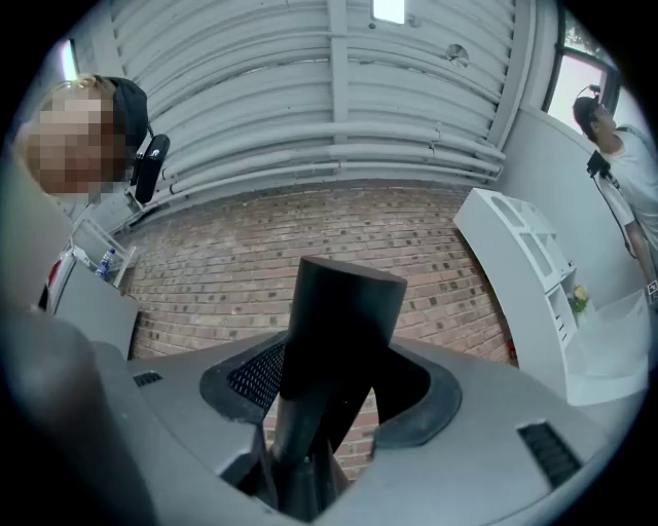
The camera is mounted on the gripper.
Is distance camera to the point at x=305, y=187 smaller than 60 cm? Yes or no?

No

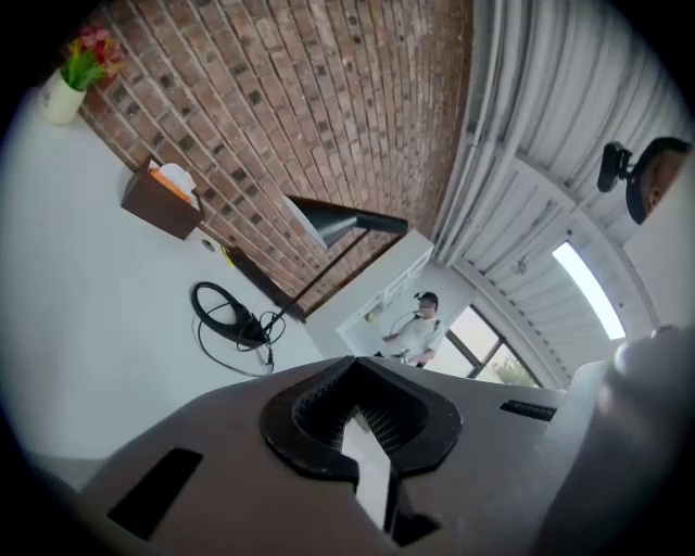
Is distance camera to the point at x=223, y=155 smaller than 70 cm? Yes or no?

Yes

